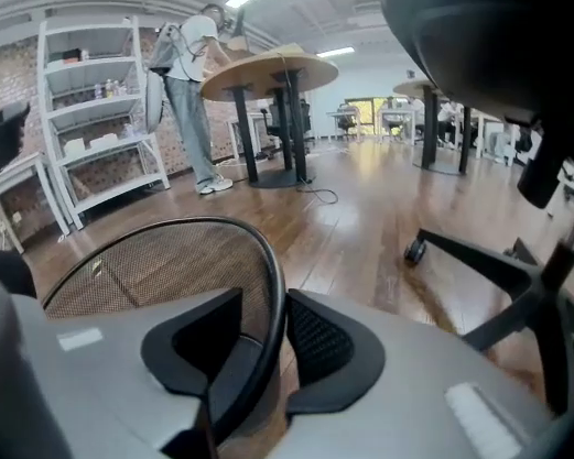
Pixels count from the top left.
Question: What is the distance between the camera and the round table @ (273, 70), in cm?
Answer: 67.5 cm

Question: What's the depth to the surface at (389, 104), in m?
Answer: 2.893 m

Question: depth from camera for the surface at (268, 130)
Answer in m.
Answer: 2.126 m

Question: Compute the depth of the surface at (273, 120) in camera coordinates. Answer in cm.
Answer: 212.0 cm

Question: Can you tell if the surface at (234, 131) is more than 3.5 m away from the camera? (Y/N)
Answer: N

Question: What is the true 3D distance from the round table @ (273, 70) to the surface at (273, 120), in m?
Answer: 1.621 m

